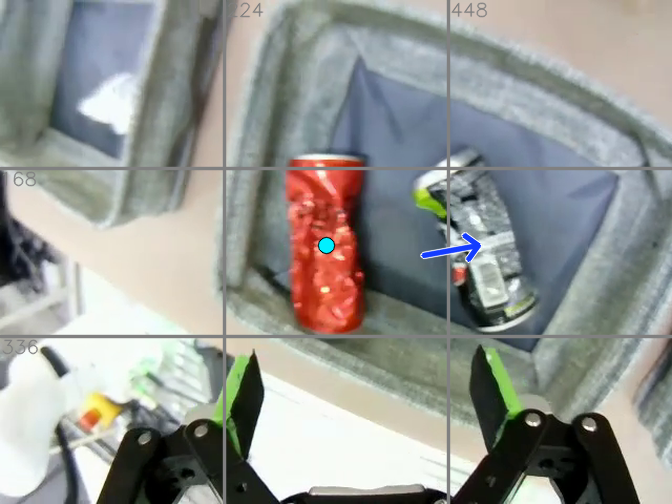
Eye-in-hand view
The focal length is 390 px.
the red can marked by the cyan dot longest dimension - 12 cm
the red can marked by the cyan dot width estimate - 5 cm
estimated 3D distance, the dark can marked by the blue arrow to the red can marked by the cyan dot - 10 cm
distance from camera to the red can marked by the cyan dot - 26 cm
